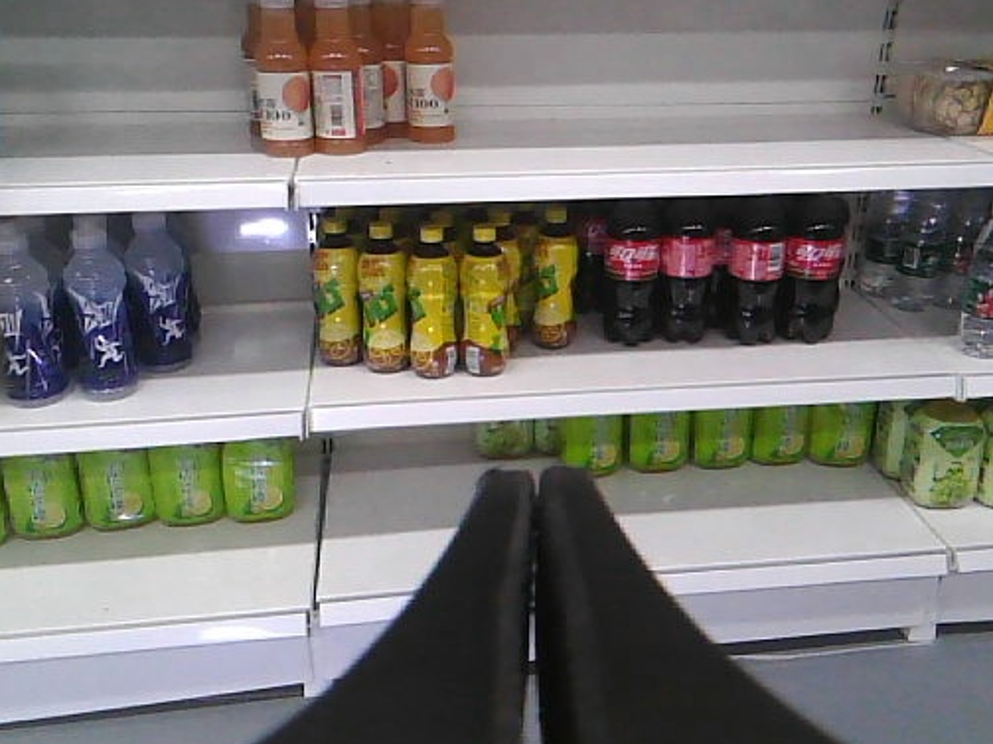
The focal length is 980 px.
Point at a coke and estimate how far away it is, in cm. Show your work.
Pixel: (818, 220)
Endpoints: (784, 264), (839, 271)
Span in pixels = sqrt((839 - 784)**2 + (271 - 264)**2) = 55 px
Actual span ~ 7.8 cm
Distance = focal length * actual span / span in pixels = 980 * 7.8 / 55 = 139.0 cm
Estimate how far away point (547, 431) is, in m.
1.595
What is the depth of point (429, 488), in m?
1.526
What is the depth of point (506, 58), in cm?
145.9
